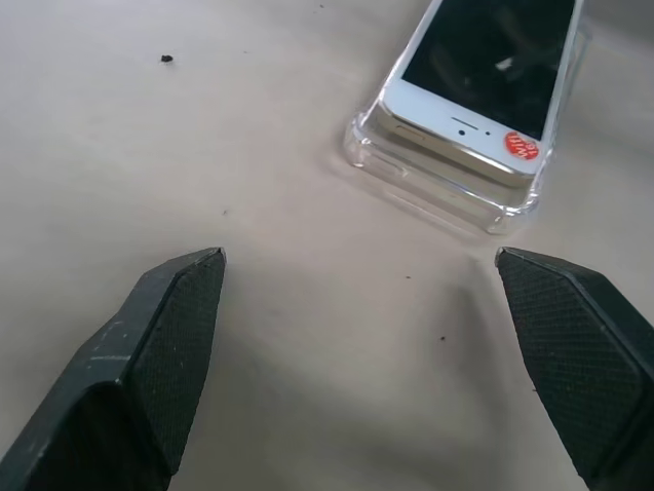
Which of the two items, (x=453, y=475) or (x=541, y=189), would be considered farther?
(x=541, y=189)

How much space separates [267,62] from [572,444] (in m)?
0.14

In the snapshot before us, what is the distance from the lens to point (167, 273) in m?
0.08

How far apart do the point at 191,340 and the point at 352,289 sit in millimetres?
46

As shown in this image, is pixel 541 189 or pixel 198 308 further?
pixel 541 189

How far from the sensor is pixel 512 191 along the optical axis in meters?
0.12

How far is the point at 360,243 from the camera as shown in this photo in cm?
11.5

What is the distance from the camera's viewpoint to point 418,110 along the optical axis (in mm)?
119

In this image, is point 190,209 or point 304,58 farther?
point 304,58

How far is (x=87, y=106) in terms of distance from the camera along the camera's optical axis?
12.1cm

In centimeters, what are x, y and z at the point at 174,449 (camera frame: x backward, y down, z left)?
(-6.8, 3.5, 2.6)

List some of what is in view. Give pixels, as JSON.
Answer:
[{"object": "white smartphone", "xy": [481, 77]}]

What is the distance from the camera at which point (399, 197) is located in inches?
4.92

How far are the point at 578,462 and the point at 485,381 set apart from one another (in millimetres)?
32

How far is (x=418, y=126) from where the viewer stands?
0.381 ft

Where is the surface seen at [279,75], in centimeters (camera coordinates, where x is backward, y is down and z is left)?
(-13.6, -5.7, 1.6)

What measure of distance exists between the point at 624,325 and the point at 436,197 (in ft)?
0.22

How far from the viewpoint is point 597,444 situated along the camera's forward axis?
6.5 centimetres
